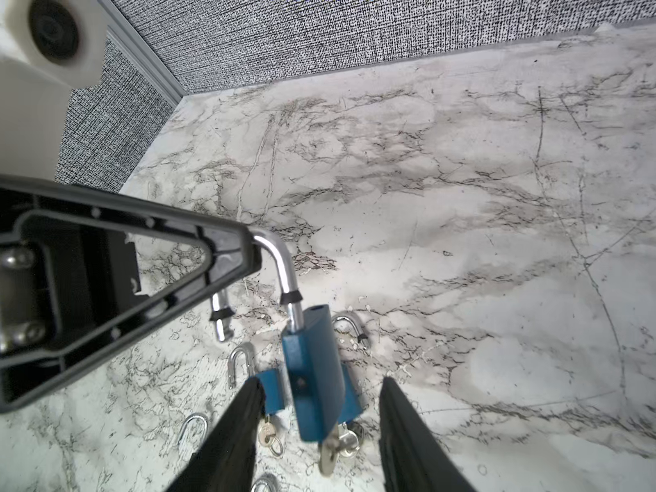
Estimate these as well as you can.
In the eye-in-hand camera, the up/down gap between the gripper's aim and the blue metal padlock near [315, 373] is 1.4 centimetres up.
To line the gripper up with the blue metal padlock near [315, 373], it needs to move 0.1 centimetres to the left.
